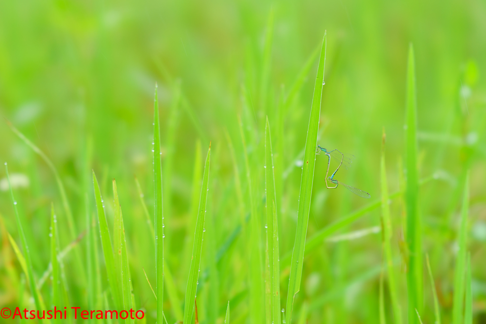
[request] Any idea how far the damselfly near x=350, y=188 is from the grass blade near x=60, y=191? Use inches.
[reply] 5.1 in
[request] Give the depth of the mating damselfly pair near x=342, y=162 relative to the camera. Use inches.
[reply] 11.7 in
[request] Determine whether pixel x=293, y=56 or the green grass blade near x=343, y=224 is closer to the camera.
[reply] The green grass blade near x=343, y=224
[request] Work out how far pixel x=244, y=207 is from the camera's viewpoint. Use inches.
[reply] 11.2 in
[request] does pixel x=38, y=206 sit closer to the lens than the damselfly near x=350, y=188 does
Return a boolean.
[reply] False
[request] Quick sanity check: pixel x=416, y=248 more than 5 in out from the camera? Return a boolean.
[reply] True
